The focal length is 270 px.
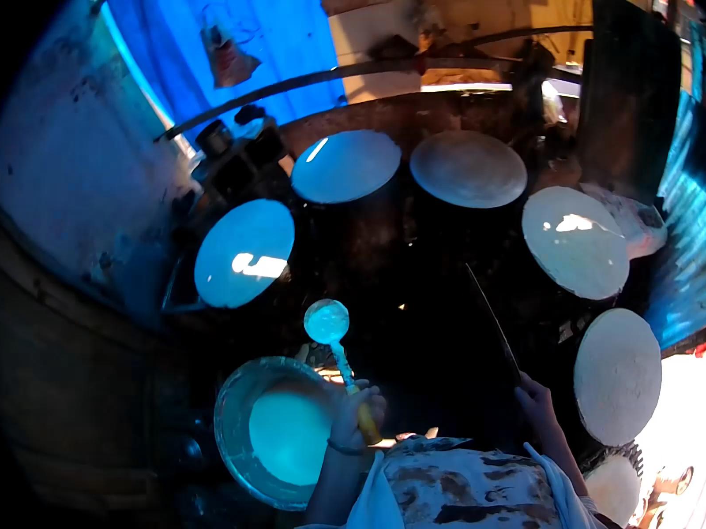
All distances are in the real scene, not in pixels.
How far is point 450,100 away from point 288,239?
0.881m

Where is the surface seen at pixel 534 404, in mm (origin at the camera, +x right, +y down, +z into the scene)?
(322, 254, 358)

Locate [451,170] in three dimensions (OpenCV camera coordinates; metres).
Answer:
(0.291, -0.287, 0.745)

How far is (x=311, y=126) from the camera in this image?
3.716 feet

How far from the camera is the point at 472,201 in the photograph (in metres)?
0.674

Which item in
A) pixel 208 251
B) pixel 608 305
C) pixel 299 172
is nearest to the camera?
pixel 608 305

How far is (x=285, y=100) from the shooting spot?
1.021 m

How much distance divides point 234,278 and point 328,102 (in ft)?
2.766

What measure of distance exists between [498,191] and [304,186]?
0.601m

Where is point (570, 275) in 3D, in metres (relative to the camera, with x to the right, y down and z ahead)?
(0.531, 0.023, 0.507)

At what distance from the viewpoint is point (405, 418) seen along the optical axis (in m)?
1.179

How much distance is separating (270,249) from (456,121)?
0.922 m

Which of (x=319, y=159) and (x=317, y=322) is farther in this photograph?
(x=319, y=159)

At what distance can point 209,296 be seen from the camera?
0.727 m

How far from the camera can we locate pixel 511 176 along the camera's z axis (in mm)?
696

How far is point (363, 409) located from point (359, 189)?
1.978 feet

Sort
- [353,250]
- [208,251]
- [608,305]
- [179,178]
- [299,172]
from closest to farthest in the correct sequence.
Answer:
[608,305] < [208,251] < [299,172] < [353,250] < [179,178]

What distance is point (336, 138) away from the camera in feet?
3.121

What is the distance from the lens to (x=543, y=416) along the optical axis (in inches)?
13.25

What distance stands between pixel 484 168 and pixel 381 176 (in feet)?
1.059

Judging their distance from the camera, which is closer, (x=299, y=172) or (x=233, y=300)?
(x=233, y=300)

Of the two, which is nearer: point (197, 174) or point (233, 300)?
point (233, 300)

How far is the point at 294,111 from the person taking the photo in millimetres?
1100
